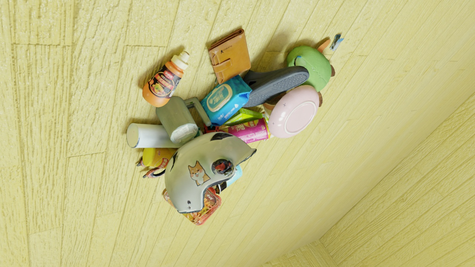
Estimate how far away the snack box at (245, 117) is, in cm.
112.1
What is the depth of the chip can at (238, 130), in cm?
109.4
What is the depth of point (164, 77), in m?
0.78
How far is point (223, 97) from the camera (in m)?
0.93
